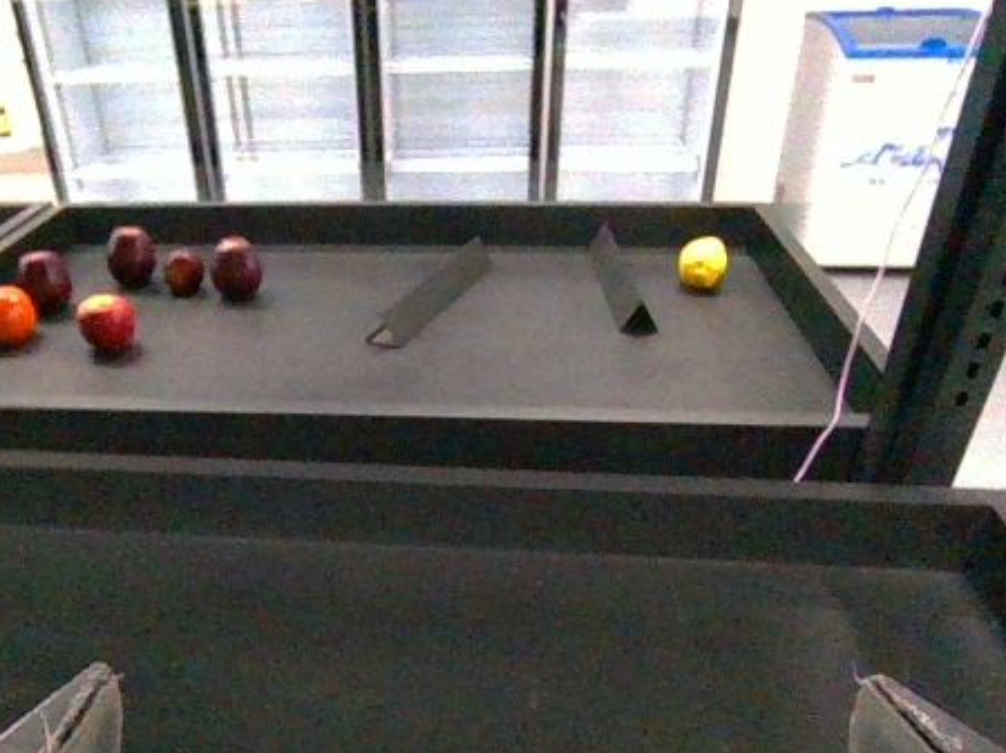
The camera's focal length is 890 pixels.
1. distance the yellow fruit near (703,258) and the red apple near (106,316)
Give it in mm. Answer in a sentence.
The distance separating the yellow fruit near (703,258) and the red apple near (106,316) is roughly 816 millimetres.
2. is the red apple near (106,316) thinner than 50 millimetres across
No.
